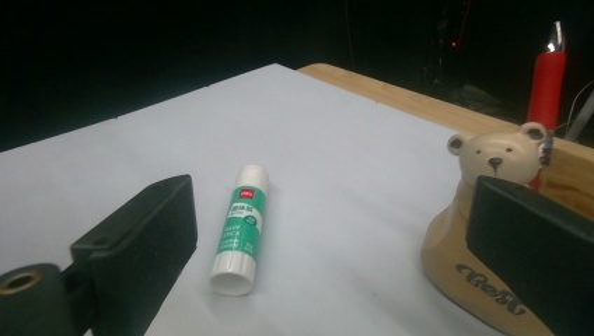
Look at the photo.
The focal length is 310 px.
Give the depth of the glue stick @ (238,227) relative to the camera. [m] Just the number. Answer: 0.190
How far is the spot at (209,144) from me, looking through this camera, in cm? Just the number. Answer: 30.9
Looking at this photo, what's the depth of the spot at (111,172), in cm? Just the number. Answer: 27.5
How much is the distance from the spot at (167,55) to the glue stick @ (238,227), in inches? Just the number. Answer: 39.8
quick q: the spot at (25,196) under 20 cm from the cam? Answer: no
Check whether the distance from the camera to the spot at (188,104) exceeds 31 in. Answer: no
